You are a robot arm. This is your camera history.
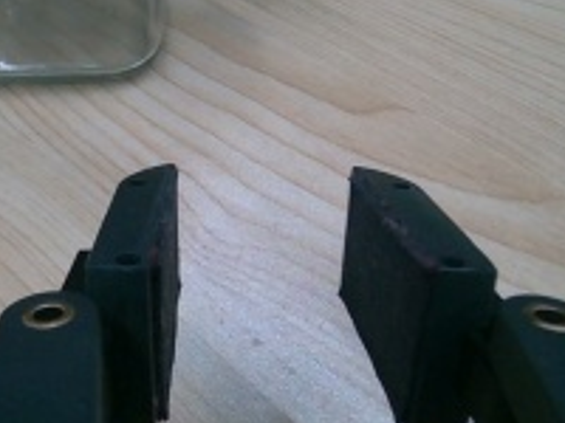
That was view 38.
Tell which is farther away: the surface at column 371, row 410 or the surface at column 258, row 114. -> The surface at column 258, row 114.
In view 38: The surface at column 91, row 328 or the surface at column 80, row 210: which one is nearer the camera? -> The surface at column 91, row 328.
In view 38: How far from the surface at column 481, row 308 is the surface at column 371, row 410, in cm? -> 6 cm.
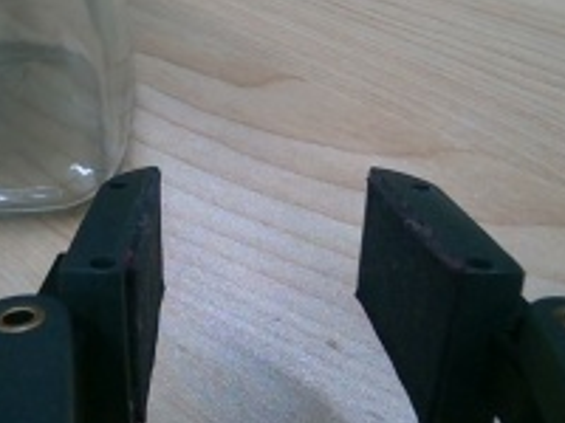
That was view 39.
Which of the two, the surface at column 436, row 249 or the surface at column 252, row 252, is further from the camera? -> The surface at column 252, row 252.
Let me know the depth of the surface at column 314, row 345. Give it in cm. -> 13 cm.
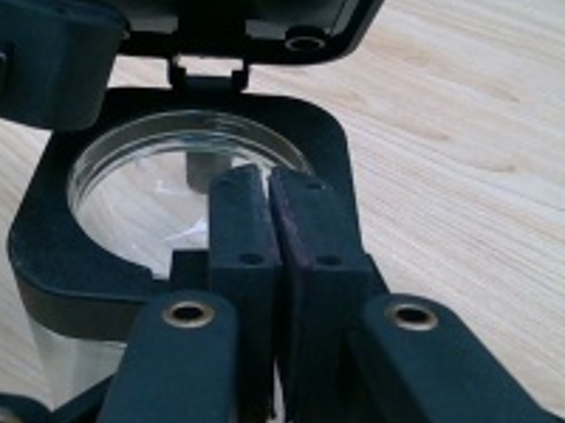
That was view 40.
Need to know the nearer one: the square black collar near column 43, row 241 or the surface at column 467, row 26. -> The square black collar near column 43, row 241.
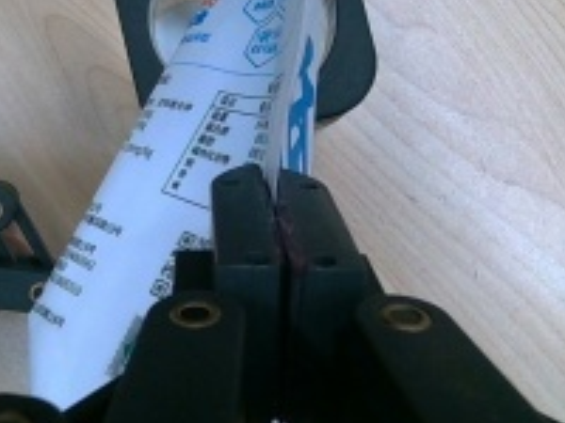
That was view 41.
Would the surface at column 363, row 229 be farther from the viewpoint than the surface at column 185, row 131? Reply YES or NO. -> YES.
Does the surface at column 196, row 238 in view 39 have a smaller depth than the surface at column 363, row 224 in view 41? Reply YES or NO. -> YES.
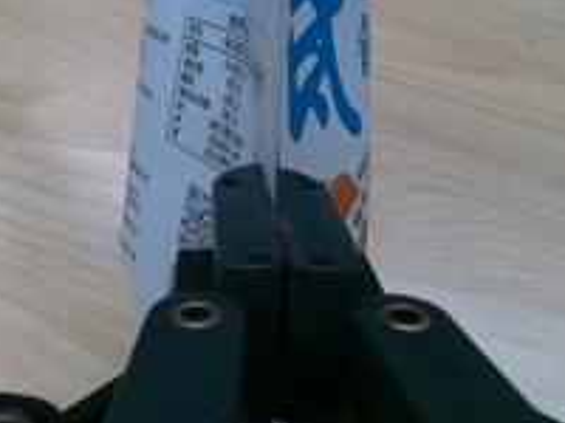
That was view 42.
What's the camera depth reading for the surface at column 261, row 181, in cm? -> 11 cm.
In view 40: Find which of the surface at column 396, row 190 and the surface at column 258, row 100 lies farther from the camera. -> The surface at column 396, row 190.
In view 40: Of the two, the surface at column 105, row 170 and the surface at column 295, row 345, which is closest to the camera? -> The surface at column 295, row 345.
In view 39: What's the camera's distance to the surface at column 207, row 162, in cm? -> 16 cm.
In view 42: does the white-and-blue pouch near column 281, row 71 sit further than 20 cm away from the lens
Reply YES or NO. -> NO.
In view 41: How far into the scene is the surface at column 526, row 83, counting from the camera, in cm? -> 28 cm.
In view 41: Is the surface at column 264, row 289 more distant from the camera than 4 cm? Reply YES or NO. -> YES.
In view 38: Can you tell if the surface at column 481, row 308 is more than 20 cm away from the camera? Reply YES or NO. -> NO.
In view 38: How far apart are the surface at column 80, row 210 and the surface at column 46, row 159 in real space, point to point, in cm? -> 2 cm.
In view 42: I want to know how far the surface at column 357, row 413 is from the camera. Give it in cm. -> 8 cm.
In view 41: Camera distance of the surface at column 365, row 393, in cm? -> 7 cm.
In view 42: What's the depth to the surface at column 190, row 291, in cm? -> 8 cm.
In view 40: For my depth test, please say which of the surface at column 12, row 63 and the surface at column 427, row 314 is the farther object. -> The surface at column 12, row 63.
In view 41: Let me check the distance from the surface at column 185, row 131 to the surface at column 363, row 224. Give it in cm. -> 14 cm.
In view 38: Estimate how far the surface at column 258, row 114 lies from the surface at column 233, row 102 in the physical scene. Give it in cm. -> 1 cm.
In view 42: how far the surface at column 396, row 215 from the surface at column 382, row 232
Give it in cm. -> 1 cm.
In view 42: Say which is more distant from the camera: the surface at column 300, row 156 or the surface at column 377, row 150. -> The surface at column 377, row 150.
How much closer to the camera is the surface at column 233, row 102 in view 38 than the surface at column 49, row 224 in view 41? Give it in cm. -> 7 cm.
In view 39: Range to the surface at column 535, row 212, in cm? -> 16 cm.
